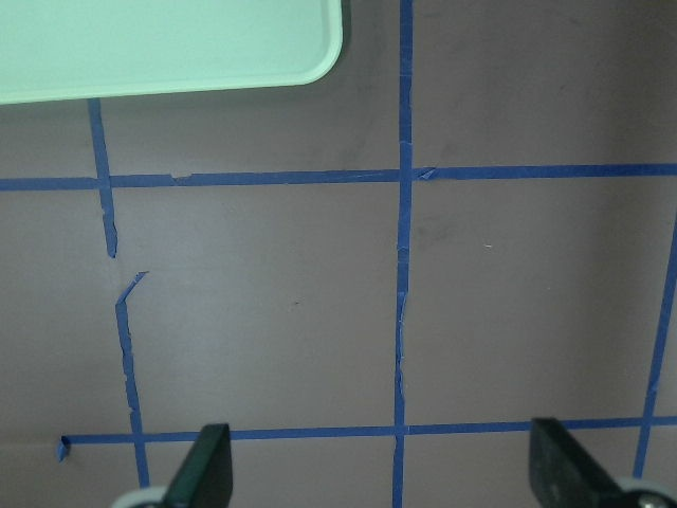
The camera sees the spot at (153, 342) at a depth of 43.3 cm.
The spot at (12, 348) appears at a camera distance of 43.0 cm.
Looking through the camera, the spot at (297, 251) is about 41.6 cm away.
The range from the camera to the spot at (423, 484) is 48.2 cm.
